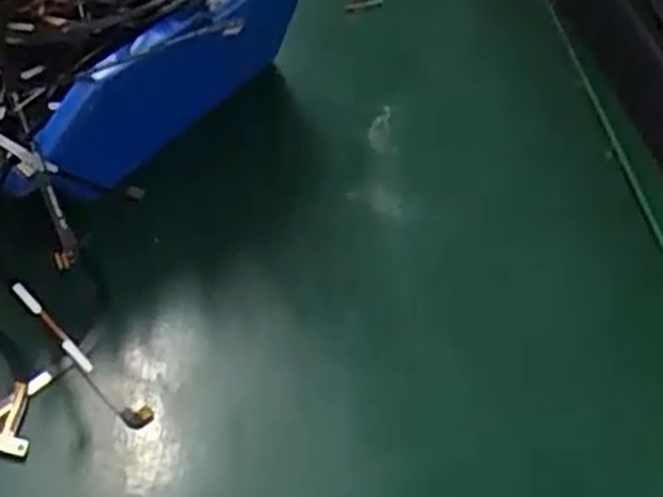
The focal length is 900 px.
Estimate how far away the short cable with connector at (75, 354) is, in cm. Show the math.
Opposite edges: (10, 288), (149, 423)
Real size ~ 4.7 cm
Size in the image = sqrt((149 - 10)**2 + (423 - 288)**2) = 194 px
Distance from the camera = focal length * real size / size in the image = 900 * 4.7 / 194 = 21.8 cm
